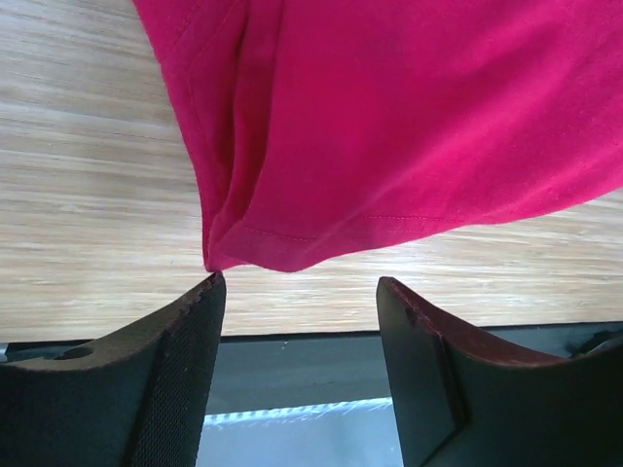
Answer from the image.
How far in front of the end effector tip, along its axis, is the cloth located at [348, 125]? No need to be exact. Use a full sentence. -> Along the gripper's pointing direction, the cloth located at [348, 125] lies ahead of the fingertips by 25mm.
Where does the cloth located at [348, 125] sit laterally compared with the fingertips? No need to be exact. Use a full sentence. -> With respect to the gripper tips, the lateral displacement of the cloth located at [348, 125] is 15mm right.
